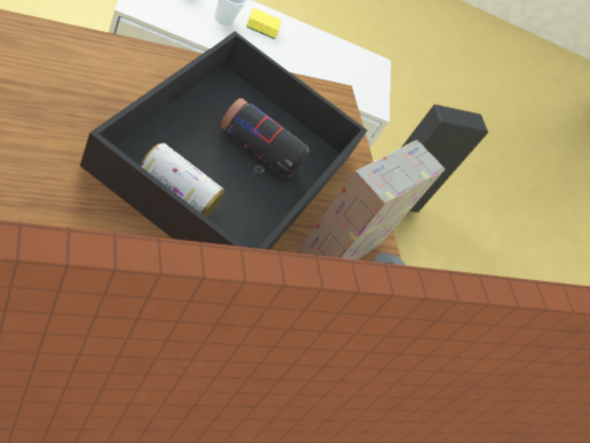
<question>Straight-line distance, the box at x=374, y=203 to the spot at pixel x=151, y=211? Reply in plain English.</question>
<answer>The distance is about 12.8 inches.</answer>
<question>How far does the spot at pixel x=278, y=273 lie from the point of view of this shot? Reply in plain English.</question>
<answer>14.7 inches.</answer>
<question>Now find how far the jar at x=265, y=138 is from the can at x=182, y=178. Reply in plain English.</question>
<answer>Approximately 7.6 inches.</answer>
<question>How far does the can at x=182, y=178 lie from the point of view of this shot? Reply in plain English.</question>
<answer>Somewhere near 42.7 inches.</answer>
<question>Say the depth of the jar at x=265, y=138. Reply in plain English.</question>
<answer>It's roughly 48.0 inches from the lens.</answer>
<question>What's the range from the camera to the box at x=374, y=203? Reply in plain English.</question>
<answer>Maybe 40.5 inches.</answer>
<question>How far from the camera would you say the spot at pixel x=229, y=434 is? Reply in plain English.</question>
<answer>Depth: 20.8 inches.</answer>
